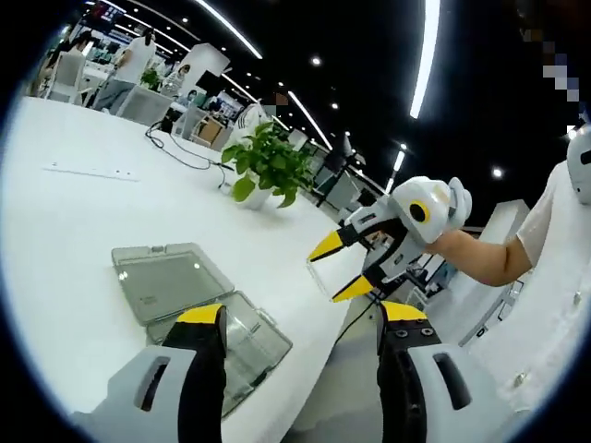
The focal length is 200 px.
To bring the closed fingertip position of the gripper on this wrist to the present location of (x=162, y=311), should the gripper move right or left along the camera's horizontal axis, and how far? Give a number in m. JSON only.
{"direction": "left", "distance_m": 0.162}

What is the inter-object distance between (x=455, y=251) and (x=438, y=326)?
7.216 ft

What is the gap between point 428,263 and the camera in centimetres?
390.1

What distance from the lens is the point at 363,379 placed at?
21.9 cm

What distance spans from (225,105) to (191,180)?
5124 mm

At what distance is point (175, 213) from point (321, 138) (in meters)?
5.738

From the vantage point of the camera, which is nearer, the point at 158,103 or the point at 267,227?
the point at 267,227

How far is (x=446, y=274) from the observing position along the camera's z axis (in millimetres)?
2056

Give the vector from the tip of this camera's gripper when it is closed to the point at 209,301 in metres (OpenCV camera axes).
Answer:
(-0.122, 0.047, 0.103)

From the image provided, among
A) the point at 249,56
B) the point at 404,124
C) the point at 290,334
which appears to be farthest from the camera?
the point at 249,56

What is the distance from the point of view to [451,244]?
233mm

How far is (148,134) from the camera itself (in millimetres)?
599

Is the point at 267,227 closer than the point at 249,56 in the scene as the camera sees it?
Yes

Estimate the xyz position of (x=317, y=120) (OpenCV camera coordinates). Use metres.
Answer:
(0.484, -2.842, 4.996)

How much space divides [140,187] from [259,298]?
1.243 ft

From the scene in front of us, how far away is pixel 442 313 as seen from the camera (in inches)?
65.39

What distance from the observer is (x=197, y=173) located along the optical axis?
2.151 ft

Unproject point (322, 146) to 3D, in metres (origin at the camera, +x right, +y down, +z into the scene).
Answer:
(0.638, -2.098, 5.194)

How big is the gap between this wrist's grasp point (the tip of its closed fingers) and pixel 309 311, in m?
0.334

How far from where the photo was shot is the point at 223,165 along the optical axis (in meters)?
0.953

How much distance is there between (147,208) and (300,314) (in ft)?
1.319

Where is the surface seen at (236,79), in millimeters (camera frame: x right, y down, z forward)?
(-1924, -4287, 4559)

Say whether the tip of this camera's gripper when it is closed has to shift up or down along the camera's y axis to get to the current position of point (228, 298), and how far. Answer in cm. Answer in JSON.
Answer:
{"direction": "down", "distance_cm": 5.5}

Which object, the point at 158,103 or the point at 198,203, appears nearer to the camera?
the point at 198,203

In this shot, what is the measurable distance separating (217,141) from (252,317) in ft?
15.252

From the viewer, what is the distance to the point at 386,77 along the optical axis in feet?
7.602

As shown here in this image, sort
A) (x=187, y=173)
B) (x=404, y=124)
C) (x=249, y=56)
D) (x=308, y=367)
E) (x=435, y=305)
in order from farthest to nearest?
1. (x=249, y=56)
2. (x=404, y=124)
3. (x=435, y=305)
4. (x=187, y=173)
5. (x=308, y=367)
